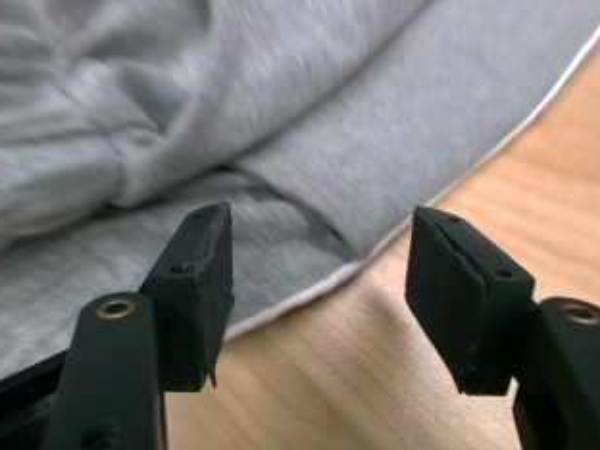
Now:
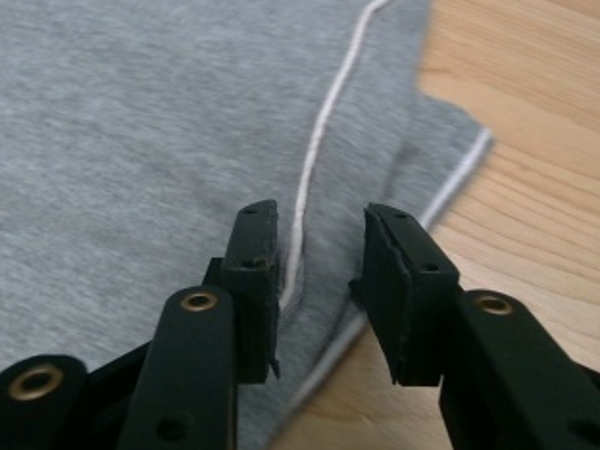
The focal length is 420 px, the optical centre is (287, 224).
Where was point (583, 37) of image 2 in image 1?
out of view
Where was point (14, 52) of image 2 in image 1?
out of view
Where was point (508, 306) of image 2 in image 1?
on the gripper
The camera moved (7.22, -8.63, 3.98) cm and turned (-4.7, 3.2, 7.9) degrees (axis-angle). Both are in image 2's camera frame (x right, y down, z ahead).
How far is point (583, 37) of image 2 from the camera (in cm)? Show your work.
In image 1: out of view, so can't triangulate
Depth by eye ≈ 15.4 cm
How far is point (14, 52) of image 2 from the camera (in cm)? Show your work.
In image 1: out of view, so can't triangulate
Depth by eye ≈ 12.7 cm
